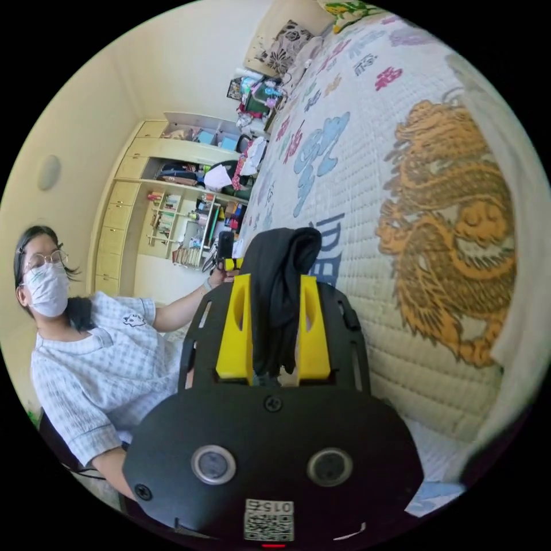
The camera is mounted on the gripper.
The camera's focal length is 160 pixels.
**Farther one, the surface at 333,160 or the surface at 183,209? Reply in plain English.**
The surface at 183,209 is the farther one.

**For this image, determine the depth of the surface at 360,148. Reply in plain English.**
About 10.2 centimeters from the camera.

**Tell me the depth offset from the surface at 320,253 to the surface at 202,252. Reply in plain English.**
200.0 centimeters, approximately.

**From where this photo was taken, how far away is the surface at 173,295? Reply in plain English.**
About 242.9 centimeters.

